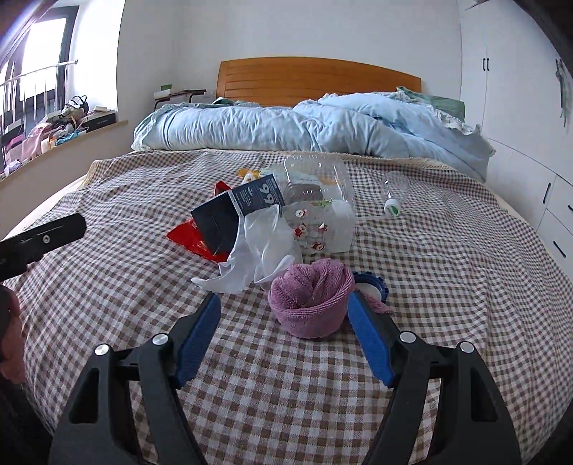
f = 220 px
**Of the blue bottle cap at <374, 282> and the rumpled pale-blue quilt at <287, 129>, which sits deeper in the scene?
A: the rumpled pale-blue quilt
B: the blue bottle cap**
A

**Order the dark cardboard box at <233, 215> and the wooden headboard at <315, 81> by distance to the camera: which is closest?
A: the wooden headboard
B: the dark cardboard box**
B

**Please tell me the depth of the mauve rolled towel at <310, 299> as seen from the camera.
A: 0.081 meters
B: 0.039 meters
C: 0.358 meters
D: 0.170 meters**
D

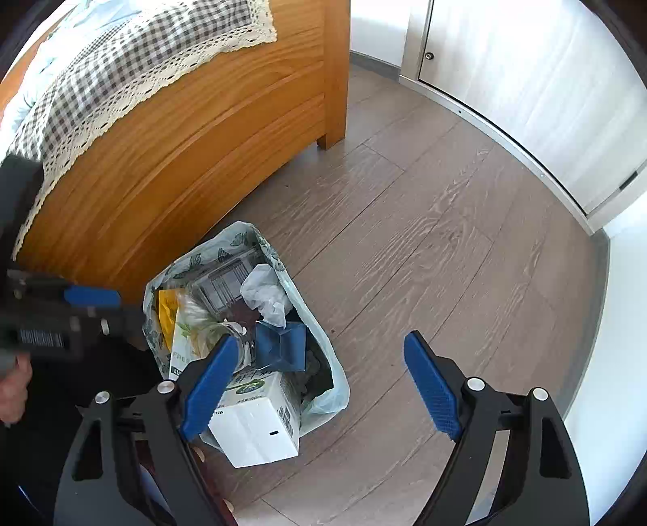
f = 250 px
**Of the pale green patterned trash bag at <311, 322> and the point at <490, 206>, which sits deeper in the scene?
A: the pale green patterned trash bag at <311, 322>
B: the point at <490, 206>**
B

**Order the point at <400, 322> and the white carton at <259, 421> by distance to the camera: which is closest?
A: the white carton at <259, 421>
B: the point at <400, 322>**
A

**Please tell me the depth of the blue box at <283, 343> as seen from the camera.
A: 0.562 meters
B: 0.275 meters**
B

